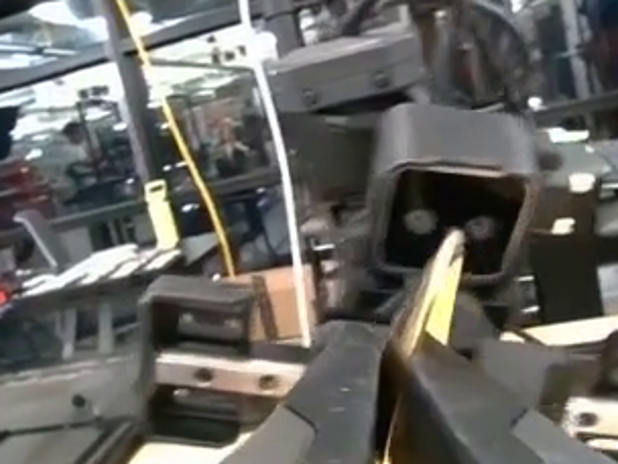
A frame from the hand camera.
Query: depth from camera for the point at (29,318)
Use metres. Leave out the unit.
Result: 2.24
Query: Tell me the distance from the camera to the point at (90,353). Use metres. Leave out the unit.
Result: 3.47
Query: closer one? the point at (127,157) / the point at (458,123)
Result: point at (458,123)
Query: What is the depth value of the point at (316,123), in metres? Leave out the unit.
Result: 0.26
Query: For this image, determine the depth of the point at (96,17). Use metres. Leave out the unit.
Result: 3.52
